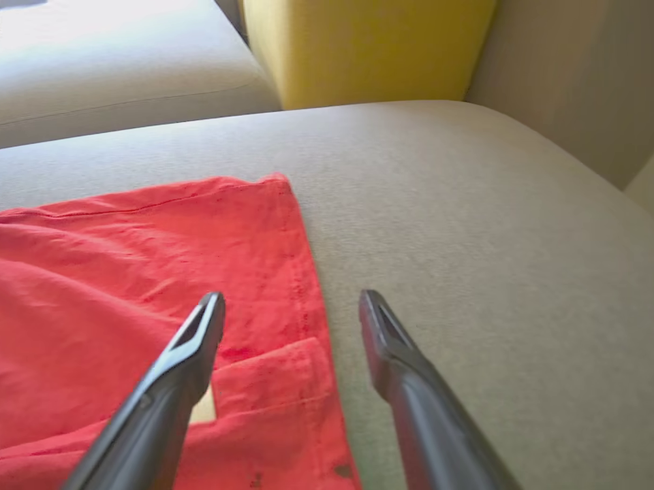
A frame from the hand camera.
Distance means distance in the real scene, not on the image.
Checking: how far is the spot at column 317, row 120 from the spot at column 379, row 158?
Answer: Just about 104 millimetres.
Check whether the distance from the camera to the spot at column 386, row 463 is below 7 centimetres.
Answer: no
